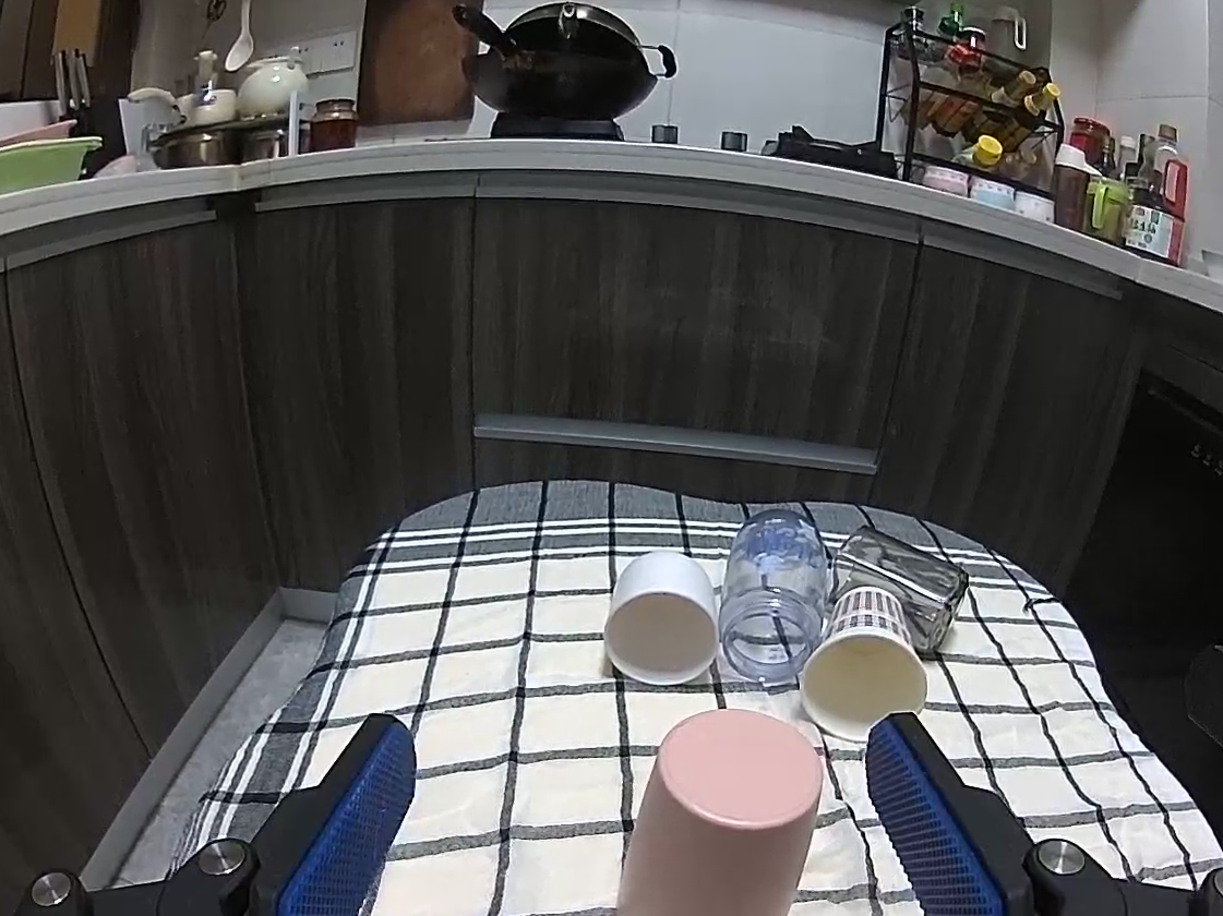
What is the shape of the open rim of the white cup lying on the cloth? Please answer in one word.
Round

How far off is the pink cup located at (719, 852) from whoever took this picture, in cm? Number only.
19.9

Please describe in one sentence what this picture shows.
A gripper with blue-padded fingers is positioned around an upturned pink cup on a checked cloth, with several other cups and clear containers lying nearby and a kitchen counter with dark cabinets in the background.

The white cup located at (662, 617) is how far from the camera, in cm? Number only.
39.0

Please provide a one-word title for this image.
Kitchen

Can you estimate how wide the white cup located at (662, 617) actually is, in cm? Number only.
6.4

